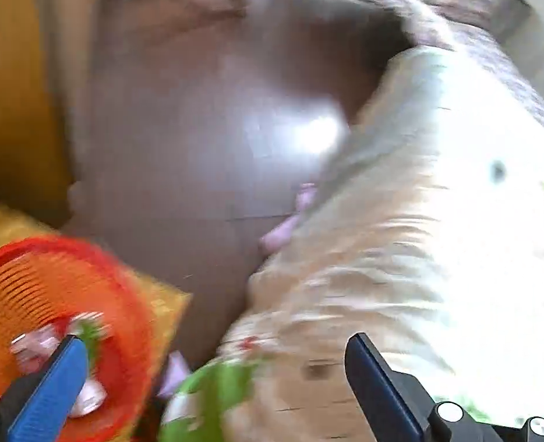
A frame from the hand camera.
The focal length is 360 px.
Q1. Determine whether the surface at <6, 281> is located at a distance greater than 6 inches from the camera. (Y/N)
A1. Y

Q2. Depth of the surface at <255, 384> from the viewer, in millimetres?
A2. 267 millimetres

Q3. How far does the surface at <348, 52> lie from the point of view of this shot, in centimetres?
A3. 134.6 centimetres

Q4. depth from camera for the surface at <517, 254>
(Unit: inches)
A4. 10.7 inches

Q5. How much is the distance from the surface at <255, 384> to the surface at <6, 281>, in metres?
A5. 0.282 metres

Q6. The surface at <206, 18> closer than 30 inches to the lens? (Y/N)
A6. N

